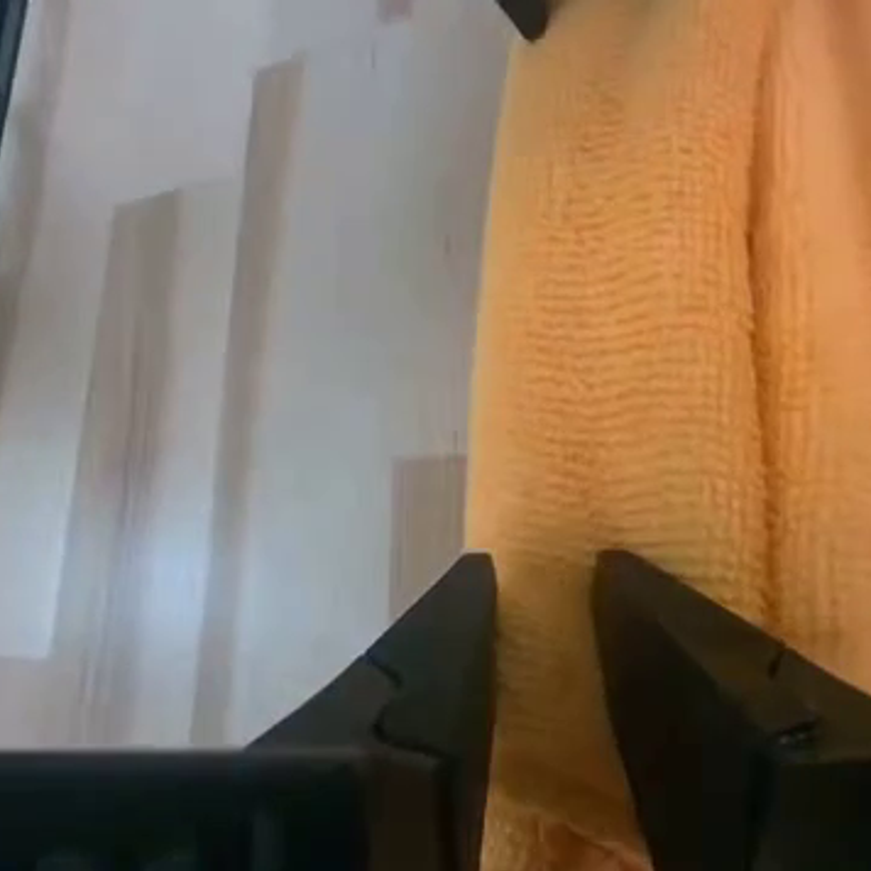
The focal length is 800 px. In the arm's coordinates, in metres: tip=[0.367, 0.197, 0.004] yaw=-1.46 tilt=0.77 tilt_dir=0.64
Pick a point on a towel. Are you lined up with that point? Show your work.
Towel: pixel (862, 387)
Where the gripper would land, going straight down: (546, 580)
Error right in the image ≈ 0.043 m
Error up in the image ≈ 0.025 m
Image right, in the arm's axes = (cos(yaw), sin(yaw)) = (cos(-1.46), sin(-1.46)) = (0.111, -0.994)
Image up, in the arm's axes = (-sin(yaw), cos(yaw)) = (0.994, 0.111)
Move = error right × image right + error up × image up = 0.043 × (0.111, -0.994) + 0.025 × (0.994, 0.111) = (0.030, -0.040) m
Target = tip + move = (0.367, 0.197) + (0.030, -0.040) = (0.397, 0.157) m
Distance to move = √(0.030² + (-0.040)²) = 0.050 m
Lined up (within 0.02 m)? 0.050 ≥ 0.02, so no
